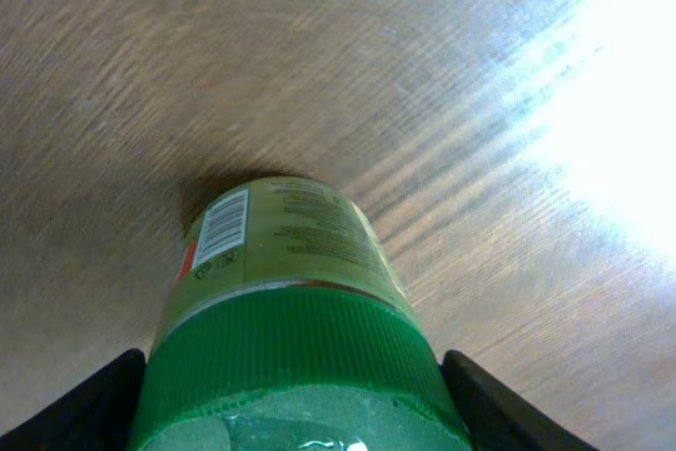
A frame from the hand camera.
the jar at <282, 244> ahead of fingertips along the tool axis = 0.010 meters.
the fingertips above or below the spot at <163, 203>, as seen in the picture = Below.
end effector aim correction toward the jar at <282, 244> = Left: 0.001 meters; up: 0.029 meters.
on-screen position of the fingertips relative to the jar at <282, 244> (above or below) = Below.
